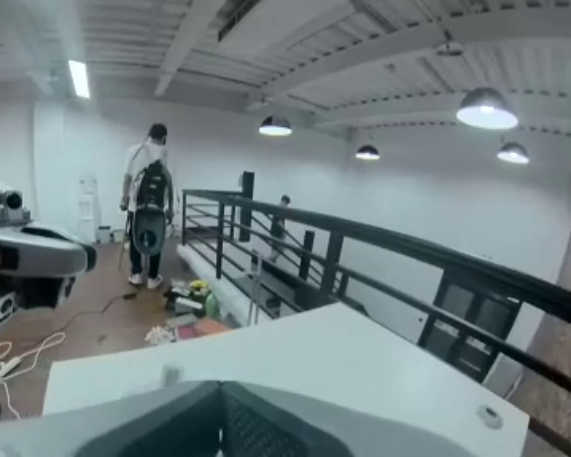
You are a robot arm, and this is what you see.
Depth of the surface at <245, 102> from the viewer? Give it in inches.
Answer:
196.9 inches.
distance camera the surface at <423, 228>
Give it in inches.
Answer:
222.3 inches.
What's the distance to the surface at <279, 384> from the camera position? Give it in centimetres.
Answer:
39.5 centimetres.
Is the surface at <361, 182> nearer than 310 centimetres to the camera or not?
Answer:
No.
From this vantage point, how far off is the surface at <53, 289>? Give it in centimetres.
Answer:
16.1 centimetres.
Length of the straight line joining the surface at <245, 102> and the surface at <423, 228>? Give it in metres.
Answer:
4.916 metres.
